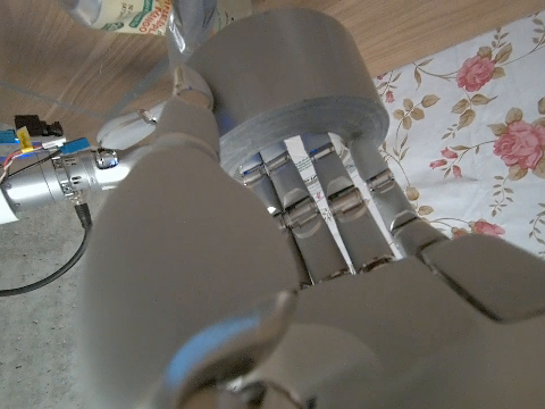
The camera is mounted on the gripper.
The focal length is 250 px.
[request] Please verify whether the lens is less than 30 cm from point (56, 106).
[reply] no
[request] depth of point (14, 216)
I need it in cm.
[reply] Approximately 28.6 cm.
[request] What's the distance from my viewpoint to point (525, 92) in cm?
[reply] About 33.8 cm from the camera.
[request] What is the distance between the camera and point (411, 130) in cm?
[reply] The depth is 43.0 cm.
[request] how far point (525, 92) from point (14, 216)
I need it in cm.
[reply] Around 64.9 cm, point to point.
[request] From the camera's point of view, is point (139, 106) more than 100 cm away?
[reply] no
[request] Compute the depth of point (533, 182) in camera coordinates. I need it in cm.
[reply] 32.3 cm or so.
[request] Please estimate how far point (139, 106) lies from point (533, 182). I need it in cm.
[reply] Straight line: 70.8 cm.
